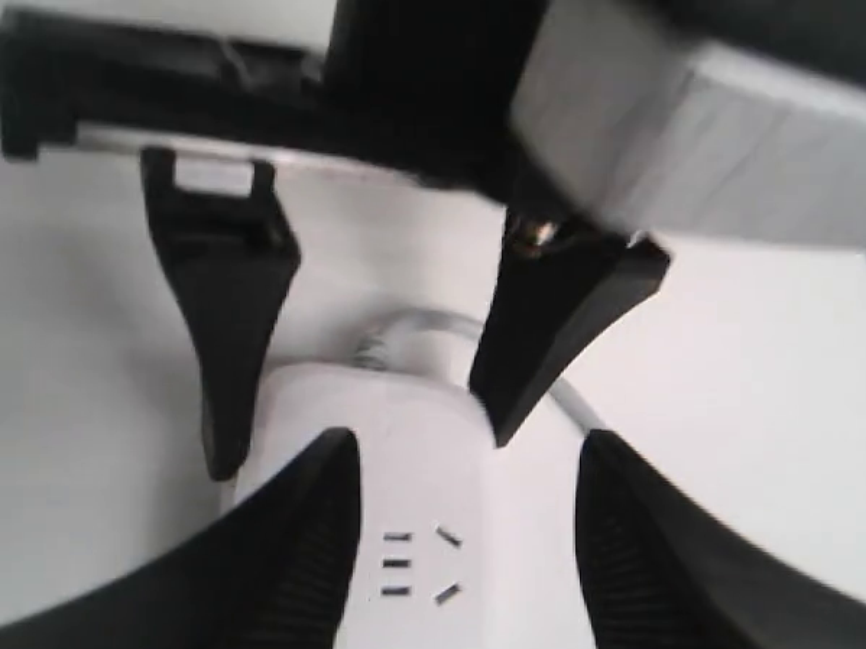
Q: lateral offset of the socket at [419, 562] from the gripper fingers?
A: Left 1.2cm.
Q: fingertips to the socket at [419, 562], forward component along the gripper's pointing direction only?
A: 5.1cm.
Q: Please tell me how far I should go up or down in the gripper frame to center on the socket at [419, 562].
A: Down 5.1cm.
